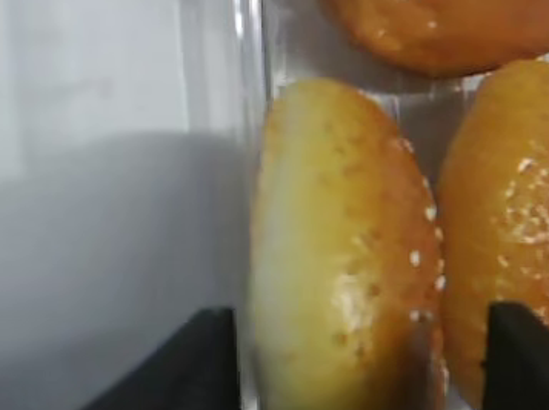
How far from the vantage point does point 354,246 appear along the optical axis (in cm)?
10.8

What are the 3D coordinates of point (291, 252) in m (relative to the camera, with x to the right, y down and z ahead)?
(0.002, 0.007, 0.106)

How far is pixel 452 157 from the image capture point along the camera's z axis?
0.163m

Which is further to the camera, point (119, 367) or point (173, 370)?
point (119, 367)

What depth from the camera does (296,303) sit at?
10.4 centimetres

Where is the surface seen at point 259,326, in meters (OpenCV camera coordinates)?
(-0.002, 0.017, 0.108)

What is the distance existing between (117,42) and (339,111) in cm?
7.1

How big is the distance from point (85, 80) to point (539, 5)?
0.349 ft

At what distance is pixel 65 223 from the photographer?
172 millimetres

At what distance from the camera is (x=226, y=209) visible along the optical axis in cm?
18.4

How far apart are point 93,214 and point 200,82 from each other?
0.039 m

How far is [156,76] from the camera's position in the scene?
6.90 inches

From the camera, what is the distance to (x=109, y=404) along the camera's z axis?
88 mm

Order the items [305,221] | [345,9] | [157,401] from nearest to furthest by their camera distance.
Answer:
[157,401] → [305,221] → [345,9]

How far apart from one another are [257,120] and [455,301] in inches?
2.60

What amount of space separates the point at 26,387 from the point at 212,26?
0.091 metres

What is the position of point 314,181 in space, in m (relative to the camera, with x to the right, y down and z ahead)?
(0.006, -0.003, 0.111)

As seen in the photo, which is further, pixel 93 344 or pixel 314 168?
pixel 93 344

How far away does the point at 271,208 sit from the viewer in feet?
0.364

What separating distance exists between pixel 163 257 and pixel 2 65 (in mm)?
53

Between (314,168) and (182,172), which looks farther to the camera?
(182,172)

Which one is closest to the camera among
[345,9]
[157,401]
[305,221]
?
[157,401]

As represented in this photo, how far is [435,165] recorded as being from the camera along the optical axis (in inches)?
7.98
